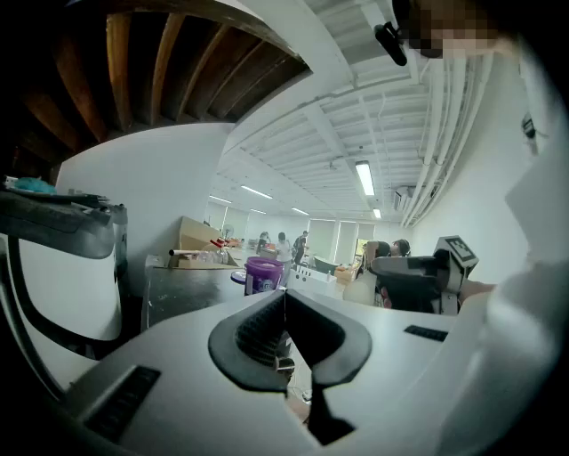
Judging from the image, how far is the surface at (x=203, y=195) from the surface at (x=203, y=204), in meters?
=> 0.11 m
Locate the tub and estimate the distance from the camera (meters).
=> (x=264, y=275), 0.49 m
